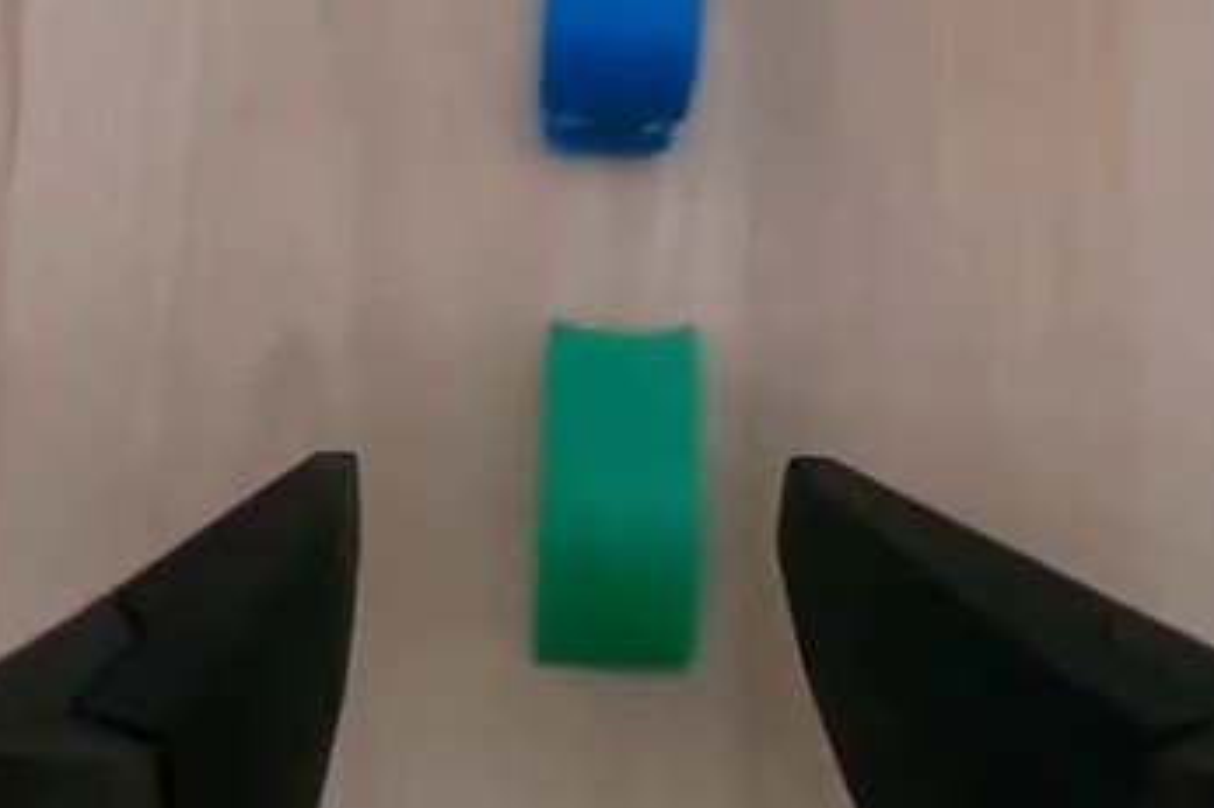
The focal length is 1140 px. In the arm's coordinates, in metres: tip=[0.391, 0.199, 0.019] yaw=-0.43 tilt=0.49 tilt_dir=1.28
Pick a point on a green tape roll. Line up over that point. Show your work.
Green tape roll: at (627, 452)
Spot straight below the gripper: (584, 507)
Error right in the picture ≈ 0.004 m
Error up in the picture ≈ 0.005 m
Picture right, in the arm's axes = (cos(yaw), sin(yaw)) = (cos(-0.43), sin(-0.43)) = (0.909, -0.417)
Picture up, in the arm's axes = (-sin(yaw), cos(yaw)) = (0.417, 0.909)
Move = error right * picture right + error up * picture up = 0.004 * (0.909, -0.417) + 0.005 * (0.417, 0.909) = (0.006, 0.003) m
New position = tip + move = (0.391, 0.199) + (0.006, 0.003) = (0.397, 0.202) m
Distance to move = sqrt(0.006^2 + 0.003^2) = 0.007 m
Lined up already (within 0.02 m)? 0.007 < 0.02, so yes
